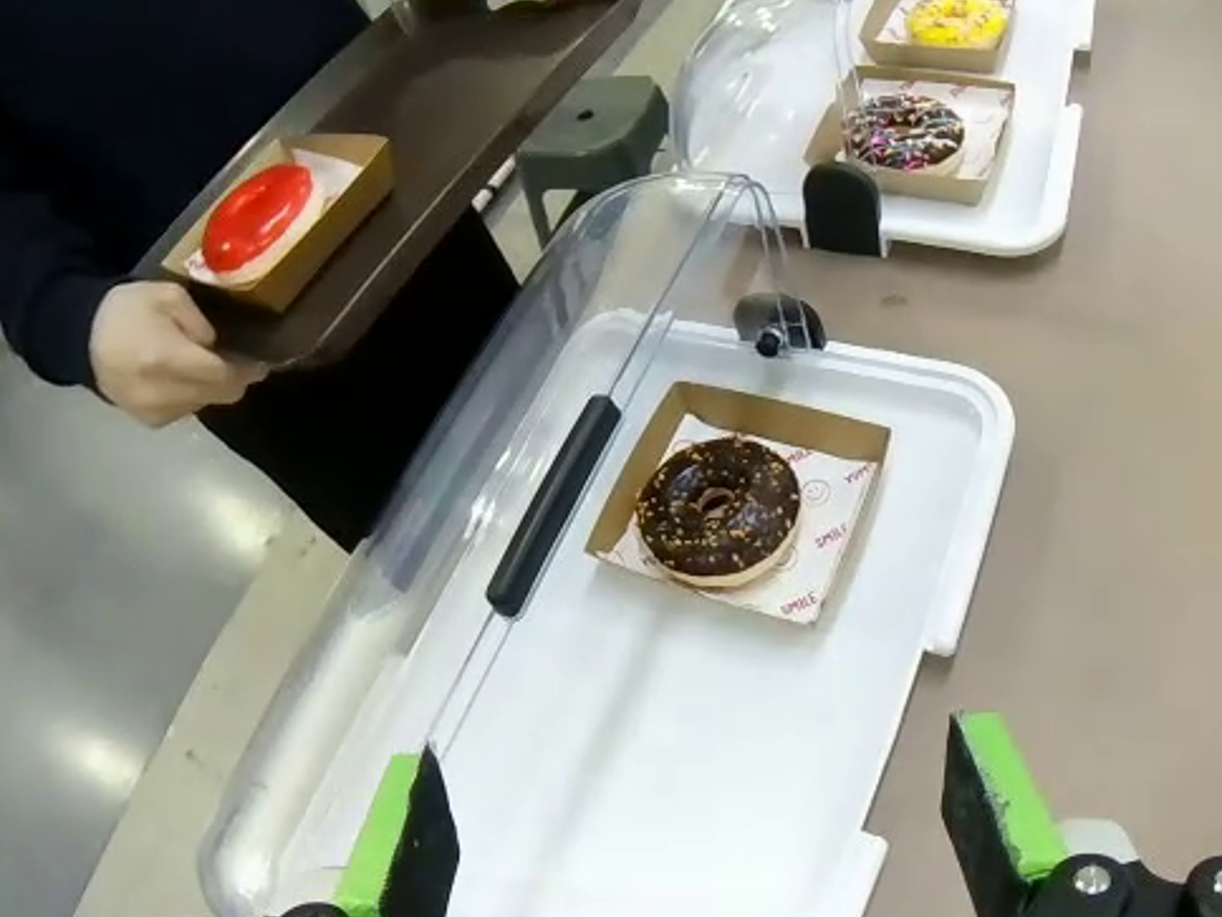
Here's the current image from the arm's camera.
The box @ (907, 51) or the chocolate donut @ (715, 514), which one's closer?
the chocolate donut
Across, is the chocolate donut @ (715, 514) bigger than 20 centimeters? True or false?
false
How much distance separates the camera from the dark tray @ (453, 77)? No need to be exact.
61 centimeters
